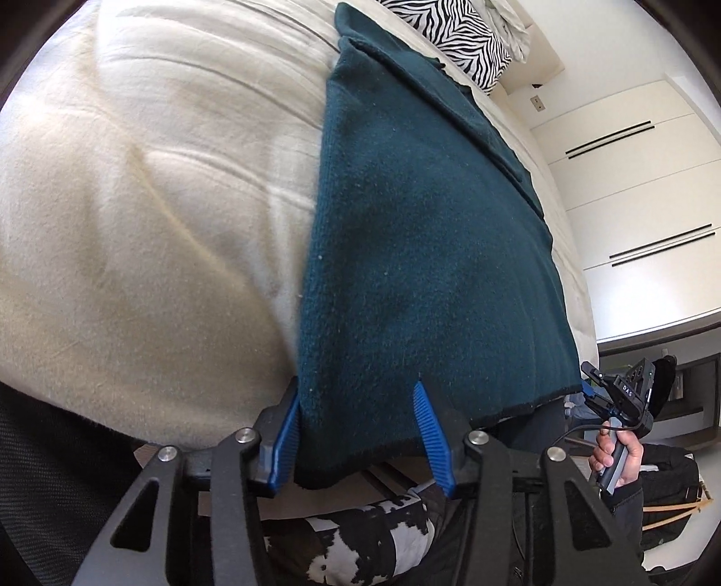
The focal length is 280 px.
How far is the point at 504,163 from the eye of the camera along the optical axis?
13.32 inches

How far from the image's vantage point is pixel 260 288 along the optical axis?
0.306 feet

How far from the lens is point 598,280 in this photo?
140.2cm

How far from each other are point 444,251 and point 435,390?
102 mm

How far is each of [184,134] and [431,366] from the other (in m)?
0.161

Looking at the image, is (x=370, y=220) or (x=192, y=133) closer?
(x=192, y=133)

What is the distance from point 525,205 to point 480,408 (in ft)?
1.200

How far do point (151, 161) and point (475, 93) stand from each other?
73.9 cm

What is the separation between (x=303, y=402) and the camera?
0.305ft

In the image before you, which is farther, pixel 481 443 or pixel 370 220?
pixel 370 220

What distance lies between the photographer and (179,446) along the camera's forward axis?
0.065 meters

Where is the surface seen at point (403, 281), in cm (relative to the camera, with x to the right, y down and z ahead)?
(2.1, -1.4, 13.9)

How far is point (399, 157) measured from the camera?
0.167m

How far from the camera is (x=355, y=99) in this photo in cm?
15.5

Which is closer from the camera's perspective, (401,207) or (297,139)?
(297,139)

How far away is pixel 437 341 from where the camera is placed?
0.478 feet

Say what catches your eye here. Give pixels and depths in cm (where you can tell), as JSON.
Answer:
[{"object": "zebra-striped pillow", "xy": [455, 35]}, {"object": "sweater", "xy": [428, 252], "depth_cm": 16.0}, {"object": "cream bed", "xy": [149, 216], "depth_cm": 7.0}]

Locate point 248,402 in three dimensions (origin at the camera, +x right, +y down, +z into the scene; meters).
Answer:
(-0.037, 0.031, 0.083)
